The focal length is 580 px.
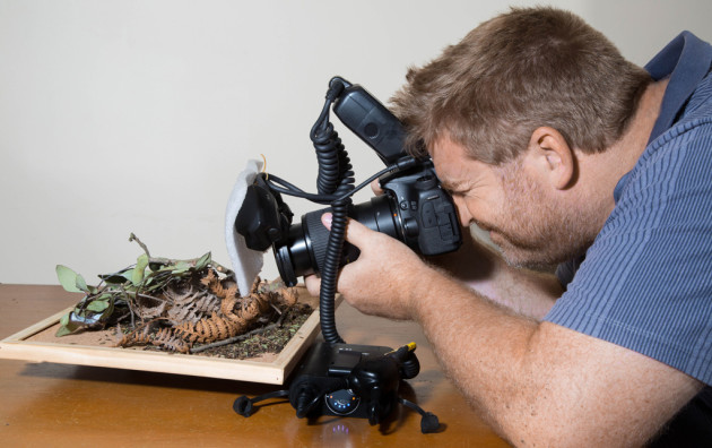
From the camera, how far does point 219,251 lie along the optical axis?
212cm

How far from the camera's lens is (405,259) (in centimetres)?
86

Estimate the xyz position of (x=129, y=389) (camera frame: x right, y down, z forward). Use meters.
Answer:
(-0.32, 0.24, 0.83)

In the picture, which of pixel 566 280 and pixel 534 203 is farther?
pixel 566 280

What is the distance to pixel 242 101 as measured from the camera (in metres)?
1.91

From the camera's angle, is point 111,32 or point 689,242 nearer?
point 689,242

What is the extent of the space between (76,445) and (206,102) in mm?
1407

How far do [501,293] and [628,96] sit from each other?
462mm

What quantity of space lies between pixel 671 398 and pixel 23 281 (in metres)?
2.17

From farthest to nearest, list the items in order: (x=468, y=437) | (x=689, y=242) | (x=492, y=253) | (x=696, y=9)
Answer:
(x=696, y=9) → (x=492, y=253) → (x=468, y=437) → (x=689, y=242)

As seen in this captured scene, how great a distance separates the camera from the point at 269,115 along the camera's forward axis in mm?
1931

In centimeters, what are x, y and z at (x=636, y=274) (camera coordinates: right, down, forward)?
(28, 5, 58)

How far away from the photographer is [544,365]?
612mm

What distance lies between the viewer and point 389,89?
1871 millimetres

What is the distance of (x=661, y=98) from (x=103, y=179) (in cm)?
178

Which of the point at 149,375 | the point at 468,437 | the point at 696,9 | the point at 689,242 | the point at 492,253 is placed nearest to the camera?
the point at 689,242

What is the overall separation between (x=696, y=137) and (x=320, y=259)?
0.54 metres

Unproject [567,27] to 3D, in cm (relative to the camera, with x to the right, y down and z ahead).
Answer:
(29, -27, 80)

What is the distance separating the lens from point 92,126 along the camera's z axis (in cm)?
196

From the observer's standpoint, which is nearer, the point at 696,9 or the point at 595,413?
the point at 595,413

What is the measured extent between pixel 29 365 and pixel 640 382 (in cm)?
87

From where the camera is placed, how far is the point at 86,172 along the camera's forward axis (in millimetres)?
2012

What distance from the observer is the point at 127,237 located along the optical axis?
2.10 metres
